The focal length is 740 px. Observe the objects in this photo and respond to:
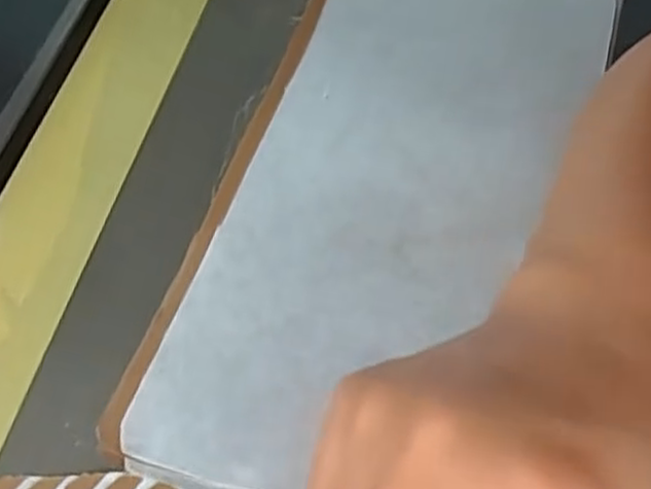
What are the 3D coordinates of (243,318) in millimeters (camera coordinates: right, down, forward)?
(-38, 34, 356)

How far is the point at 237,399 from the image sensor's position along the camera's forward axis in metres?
0.333

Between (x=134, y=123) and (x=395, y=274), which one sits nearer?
(x=395, y=274)

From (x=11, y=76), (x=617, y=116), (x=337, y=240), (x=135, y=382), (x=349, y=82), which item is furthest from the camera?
(x=11, y=76)

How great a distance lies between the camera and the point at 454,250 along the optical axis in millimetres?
374

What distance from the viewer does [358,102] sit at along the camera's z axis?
0.424 meters

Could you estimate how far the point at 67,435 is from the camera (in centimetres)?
34.1

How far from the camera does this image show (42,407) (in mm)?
349

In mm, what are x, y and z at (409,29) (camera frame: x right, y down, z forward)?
(53, -135, 452)

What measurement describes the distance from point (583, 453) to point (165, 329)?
247mm

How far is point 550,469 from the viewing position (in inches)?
5.53

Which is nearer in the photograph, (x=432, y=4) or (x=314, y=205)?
(x=314, y=205)

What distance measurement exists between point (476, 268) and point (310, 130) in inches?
4.89

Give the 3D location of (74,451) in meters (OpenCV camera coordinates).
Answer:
(-0.109, 0.089, 0.336)

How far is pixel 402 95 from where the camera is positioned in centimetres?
42.8

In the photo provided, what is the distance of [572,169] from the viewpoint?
255mm

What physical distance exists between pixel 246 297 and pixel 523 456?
232 millimetres

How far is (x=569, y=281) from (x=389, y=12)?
0.957ft

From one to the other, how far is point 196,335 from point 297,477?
82mm

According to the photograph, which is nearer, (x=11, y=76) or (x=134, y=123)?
(x=134, y=123)

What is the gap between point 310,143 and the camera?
1.351 ft

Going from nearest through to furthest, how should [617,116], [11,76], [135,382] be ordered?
[617,116], [135,382], [11,76]

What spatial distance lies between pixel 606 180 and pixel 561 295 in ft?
0.223
